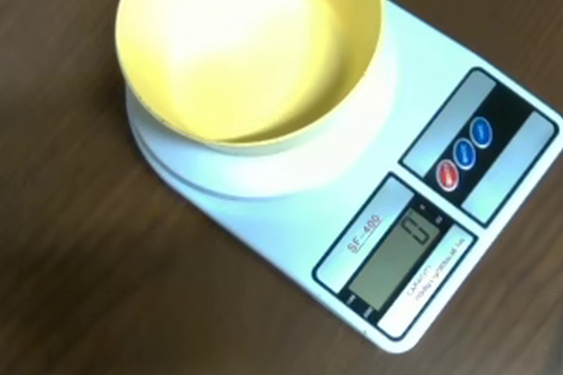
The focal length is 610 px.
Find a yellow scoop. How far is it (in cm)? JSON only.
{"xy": [249, 19], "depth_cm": 30.5}
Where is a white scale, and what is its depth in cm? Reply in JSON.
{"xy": [378, 208], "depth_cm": 30.3}
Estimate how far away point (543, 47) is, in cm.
33.3
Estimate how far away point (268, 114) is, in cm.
29.9
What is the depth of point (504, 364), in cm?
30.0
